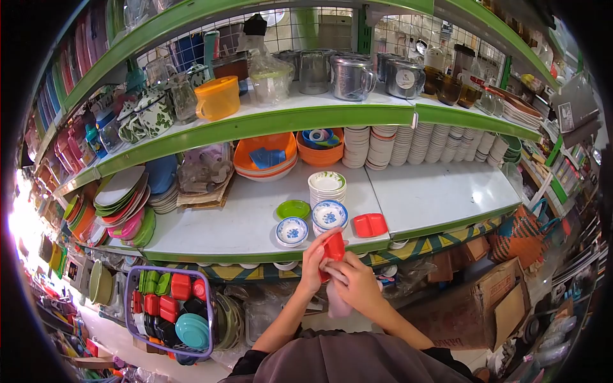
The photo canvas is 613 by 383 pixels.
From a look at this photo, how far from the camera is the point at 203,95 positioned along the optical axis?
0.289 meters

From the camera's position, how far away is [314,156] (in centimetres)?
68.3

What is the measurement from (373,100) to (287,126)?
0.184 meters

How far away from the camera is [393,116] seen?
33.6 centimetres

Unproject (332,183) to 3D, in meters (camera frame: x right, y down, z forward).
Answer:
(0.048, -0.025, 0.535)

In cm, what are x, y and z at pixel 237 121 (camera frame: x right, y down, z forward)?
(-14.3, -13.4, 33.1)

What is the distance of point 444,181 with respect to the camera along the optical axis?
689 mm

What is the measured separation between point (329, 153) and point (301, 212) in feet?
0.764

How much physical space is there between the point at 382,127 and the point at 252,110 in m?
0.444

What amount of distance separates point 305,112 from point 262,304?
76.3 centimetres

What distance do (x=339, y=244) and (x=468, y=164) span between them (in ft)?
2.833

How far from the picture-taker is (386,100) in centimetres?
36.3

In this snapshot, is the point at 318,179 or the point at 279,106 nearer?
the point at 279,106

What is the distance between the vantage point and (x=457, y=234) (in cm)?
67.6

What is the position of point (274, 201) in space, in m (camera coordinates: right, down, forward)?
(-0.135, 0.028, 0.649)

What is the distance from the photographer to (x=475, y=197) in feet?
2.081

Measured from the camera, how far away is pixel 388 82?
0.371m

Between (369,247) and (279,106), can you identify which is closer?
(279,106)

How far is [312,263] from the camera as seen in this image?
0.322 meters

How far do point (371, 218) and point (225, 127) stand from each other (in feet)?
1.544
